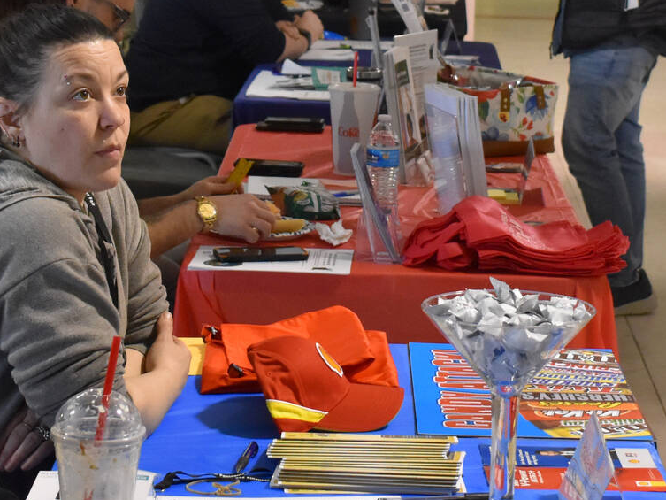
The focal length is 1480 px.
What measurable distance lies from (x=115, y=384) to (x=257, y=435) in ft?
0.87

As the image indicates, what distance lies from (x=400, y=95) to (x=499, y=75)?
2.74 ft

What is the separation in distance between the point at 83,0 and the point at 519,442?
5.78 ft

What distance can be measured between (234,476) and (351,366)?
0.38 meters

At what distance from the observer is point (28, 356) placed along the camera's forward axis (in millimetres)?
2054

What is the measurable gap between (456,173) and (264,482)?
1.22 meters

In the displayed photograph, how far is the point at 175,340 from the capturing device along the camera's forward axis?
2.26 m

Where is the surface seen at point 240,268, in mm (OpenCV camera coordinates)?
(-169, 32, 2760)

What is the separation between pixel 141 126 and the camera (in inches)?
189

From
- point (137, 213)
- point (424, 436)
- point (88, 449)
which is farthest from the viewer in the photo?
point (137, 213)

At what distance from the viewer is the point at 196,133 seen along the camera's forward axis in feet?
15.6

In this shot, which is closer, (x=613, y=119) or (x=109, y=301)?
(x=109, y=301)

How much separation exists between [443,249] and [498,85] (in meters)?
1.05

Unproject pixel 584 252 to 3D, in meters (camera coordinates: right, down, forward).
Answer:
(0.47, 0.01, 2.74)

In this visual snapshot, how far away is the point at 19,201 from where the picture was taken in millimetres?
2072

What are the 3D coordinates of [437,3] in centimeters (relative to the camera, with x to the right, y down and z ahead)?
(47, -112, 663)

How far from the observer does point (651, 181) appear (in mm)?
6505

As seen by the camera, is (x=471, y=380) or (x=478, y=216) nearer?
(x=471, y=380)

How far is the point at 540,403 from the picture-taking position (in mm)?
2120

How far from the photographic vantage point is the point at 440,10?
6538 millimetres

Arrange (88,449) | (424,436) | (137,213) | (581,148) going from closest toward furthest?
(88,449)
(424,436)
(137,213)
(581,148)

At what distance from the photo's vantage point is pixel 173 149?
4.65 meters

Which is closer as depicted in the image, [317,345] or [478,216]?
[317,345]
